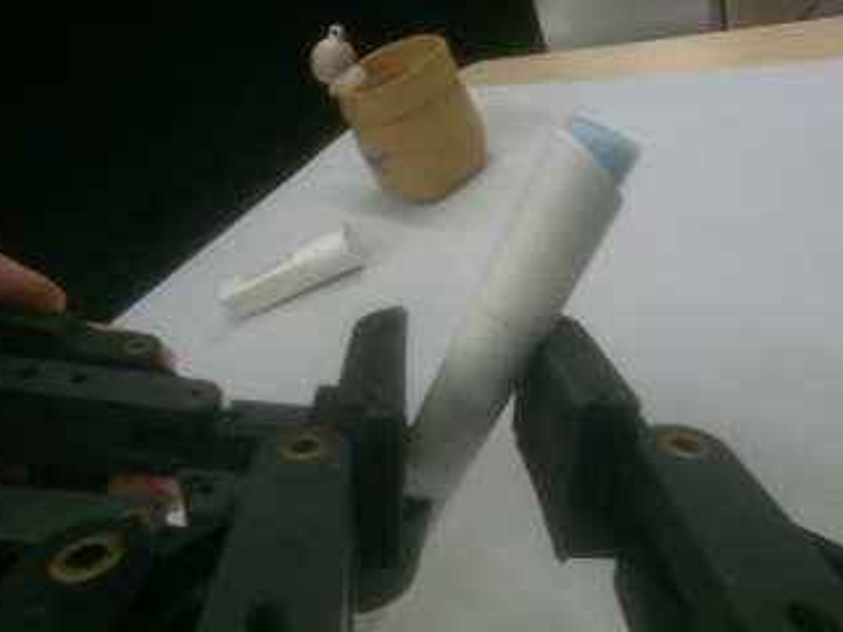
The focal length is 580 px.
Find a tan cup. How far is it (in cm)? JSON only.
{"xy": [412, 114], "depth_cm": 32.0}
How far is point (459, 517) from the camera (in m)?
0.190
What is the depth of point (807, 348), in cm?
18.1
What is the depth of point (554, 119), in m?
0.372
